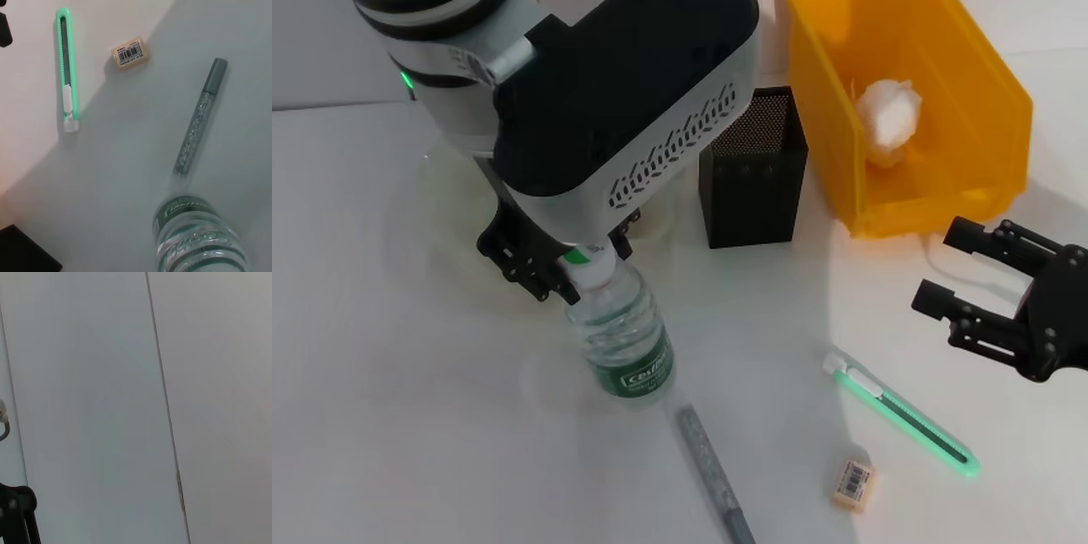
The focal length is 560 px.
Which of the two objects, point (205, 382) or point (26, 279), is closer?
point (205, 382)

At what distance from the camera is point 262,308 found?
58.4cm

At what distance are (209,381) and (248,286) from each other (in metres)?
0.11

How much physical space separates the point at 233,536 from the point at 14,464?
0.47 meters

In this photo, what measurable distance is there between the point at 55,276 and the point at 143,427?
0.944 ft

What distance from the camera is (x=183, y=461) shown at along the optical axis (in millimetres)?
683

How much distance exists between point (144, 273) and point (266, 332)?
0.20 meters

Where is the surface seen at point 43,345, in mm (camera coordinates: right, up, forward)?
(-147, 100, 899)

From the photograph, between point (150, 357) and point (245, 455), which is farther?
point (150, 357)

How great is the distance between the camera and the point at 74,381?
843mm

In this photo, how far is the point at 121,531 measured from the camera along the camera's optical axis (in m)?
0.79

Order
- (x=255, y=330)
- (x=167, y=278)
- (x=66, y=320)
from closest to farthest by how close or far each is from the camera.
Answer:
(x=255, y=330), (x=167, y=278), (x=66, y=320)

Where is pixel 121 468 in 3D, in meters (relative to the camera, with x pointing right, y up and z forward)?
(-0.019, -0.083, 0.773)

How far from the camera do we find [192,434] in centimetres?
66.7

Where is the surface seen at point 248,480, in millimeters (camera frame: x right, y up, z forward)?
(120, -77, 613)

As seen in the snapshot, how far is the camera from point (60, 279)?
33.39 inches

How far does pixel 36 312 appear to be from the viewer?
906 millimetres

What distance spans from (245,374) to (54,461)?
404 mm

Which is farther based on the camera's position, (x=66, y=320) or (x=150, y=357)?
(x=66, y=320)

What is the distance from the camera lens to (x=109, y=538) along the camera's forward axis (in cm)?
80.8

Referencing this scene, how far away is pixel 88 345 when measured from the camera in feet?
2.66

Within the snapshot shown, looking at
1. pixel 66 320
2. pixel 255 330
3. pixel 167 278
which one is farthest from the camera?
pixel 66 320

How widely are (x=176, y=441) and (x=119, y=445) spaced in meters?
0.11
